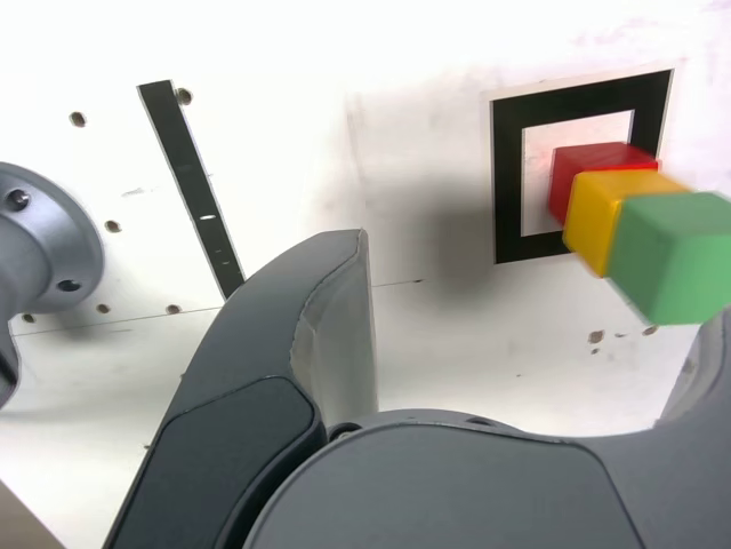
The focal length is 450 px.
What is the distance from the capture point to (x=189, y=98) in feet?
0.804

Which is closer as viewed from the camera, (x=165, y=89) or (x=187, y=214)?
(x=165, y=89)

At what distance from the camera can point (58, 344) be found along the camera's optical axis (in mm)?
336

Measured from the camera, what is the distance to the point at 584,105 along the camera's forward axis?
0.248 meters

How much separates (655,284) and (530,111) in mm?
126

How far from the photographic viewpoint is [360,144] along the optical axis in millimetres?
258

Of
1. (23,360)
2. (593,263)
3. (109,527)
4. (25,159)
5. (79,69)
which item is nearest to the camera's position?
(593,263)

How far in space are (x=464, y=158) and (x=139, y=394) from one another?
311 millimetres

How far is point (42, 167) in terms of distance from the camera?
26.5 cm

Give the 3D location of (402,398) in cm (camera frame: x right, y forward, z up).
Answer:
(3.3, 36.6, -10.1)

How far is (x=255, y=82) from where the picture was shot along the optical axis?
0.241 m

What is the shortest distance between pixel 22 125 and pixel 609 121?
0.335 metres

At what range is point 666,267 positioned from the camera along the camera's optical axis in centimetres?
16.3

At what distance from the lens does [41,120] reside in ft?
0.822

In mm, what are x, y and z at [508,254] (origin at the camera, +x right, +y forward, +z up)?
(98, 297, 14)

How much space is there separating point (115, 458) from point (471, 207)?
38.5 cm

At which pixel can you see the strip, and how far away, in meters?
(195,189), 0.272 meters

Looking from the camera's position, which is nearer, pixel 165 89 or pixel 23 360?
pixel 165 89
